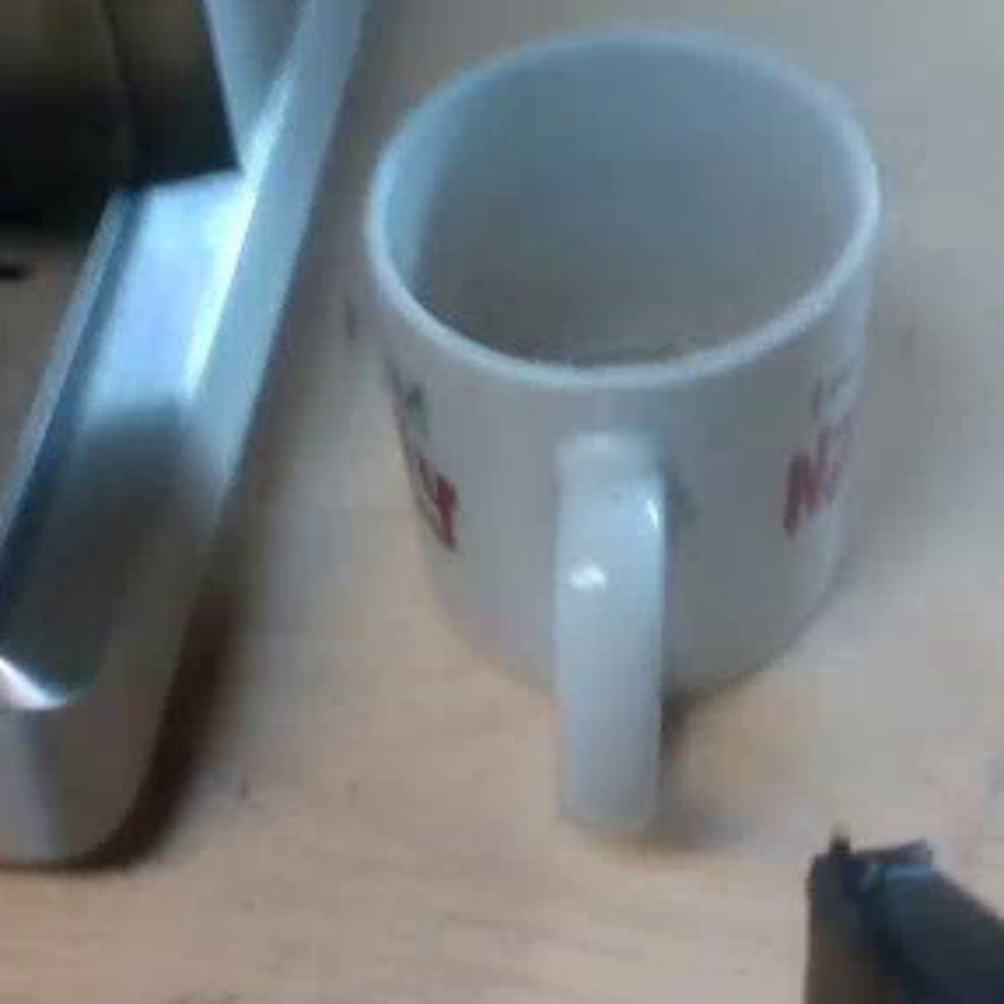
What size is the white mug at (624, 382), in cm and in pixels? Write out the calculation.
Real span ≈ 13.5 cm
Edges: (624, 33), (624, 827)
Span in pixels = 827 − 33 = 794 px
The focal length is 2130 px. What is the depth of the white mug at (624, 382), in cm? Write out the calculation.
Depth = focal length × real span / span in pixels = 2130 × 13.5 / 794 = 36.2 cm
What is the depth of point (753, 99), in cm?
36.4
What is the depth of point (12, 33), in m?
0.398
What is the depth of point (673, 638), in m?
0.374
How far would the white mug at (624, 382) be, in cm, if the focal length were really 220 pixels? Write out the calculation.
Depth = focal length × real span / span in pixels = 220 × 13.5 / 794 = 3.7 cm
